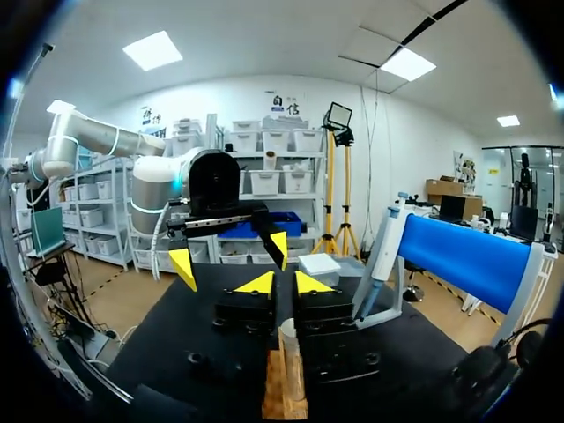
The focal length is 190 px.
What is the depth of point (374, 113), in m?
2.356
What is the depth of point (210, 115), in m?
1.628
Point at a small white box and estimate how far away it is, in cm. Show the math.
Position in the image: (308, 138)
Edges: (306, 151), (308, 129)
Size in the image = √((308 - 306)² + (151 - 129)²) = 22 px
Actual size ≈ 22.2 cm
Distance from the camera = focal length × actual size / size in the image = 190 × 22.2 / 22 = 191.7 cm
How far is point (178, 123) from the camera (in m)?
1.632
